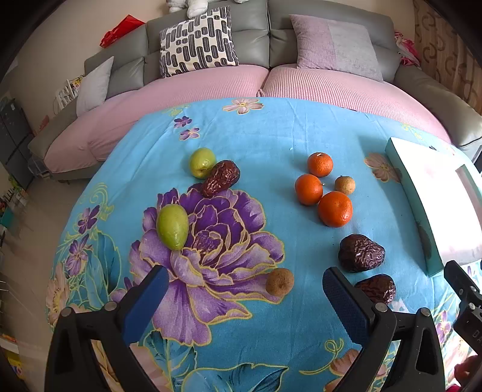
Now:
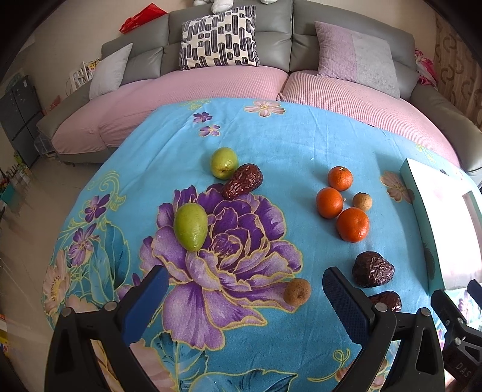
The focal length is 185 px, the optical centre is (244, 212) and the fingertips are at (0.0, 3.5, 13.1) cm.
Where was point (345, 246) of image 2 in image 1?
[329, 232]
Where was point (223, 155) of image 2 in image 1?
[200, 155]
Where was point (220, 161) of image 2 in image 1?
[197, 161]
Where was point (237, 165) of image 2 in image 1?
[214, 163]
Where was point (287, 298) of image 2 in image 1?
[269, 288]
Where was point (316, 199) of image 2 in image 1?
[294, 187]
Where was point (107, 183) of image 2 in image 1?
[97, 195]
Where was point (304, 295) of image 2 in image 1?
[286, 284]
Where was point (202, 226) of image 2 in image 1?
[182, 225]
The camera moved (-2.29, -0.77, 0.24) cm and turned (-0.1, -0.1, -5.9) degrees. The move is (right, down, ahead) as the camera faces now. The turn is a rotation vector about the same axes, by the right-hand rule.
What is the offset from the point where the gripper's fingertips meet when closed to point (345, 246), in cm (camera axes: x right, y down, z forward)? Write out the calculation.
In image 1: (329, 232)
Lens distortion: too large to triangulate
Depth ≈ 18.2 cm
Right of the camera ≈ 11.2 cm
Down from the camera ≈ 3.8 cm
Offset = (right, down, depth) − fingertips = (11.2, 3.8, 18.2) − (0.0, 3.5, 13.1) = (11.2, 0.3, 5.1) cm
If I closed now, would that point be between the fingertips? no
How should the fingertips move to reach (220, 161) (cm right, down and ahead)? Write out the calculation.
In image 1: (197, 161)
Lens distortion: too large to triangulate
Depth ≈ 23.0 cm
Right of the camera ≈ -3.0 cm
Down from the camera ≈ -6.6 cm
Offset = (right, down, depth) − fingertips = (-3.0, -6.6, 23.0) − (0.0, 3.5, 13.1) = (-3.0, -10.1, 9.9) cm
If I closed now, would that point be between the fingertips? no
